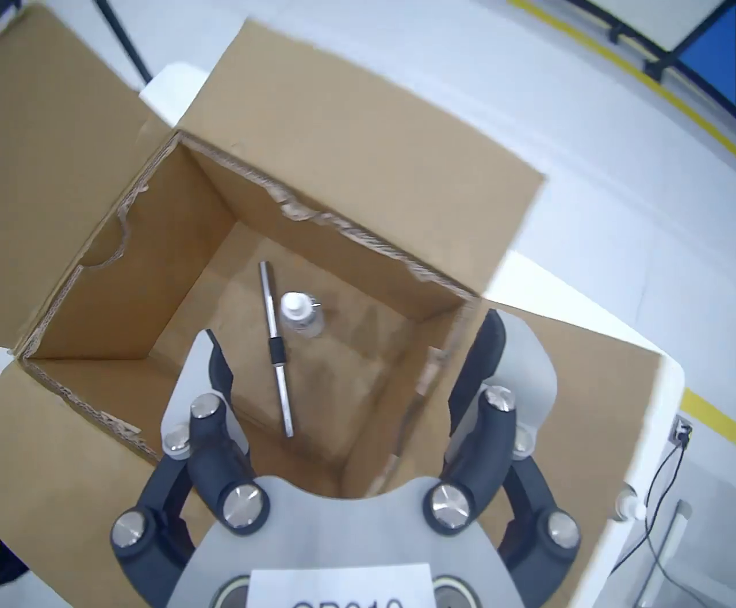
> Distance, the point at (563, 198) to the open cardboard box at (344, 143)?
Approximately 1389 mm
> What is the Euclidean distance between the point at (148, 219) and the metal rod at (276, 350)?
Approximately 191 mm
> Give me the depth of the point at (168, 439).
Approximately 79 mm
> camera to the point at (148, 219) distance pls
Approximately 254 mm
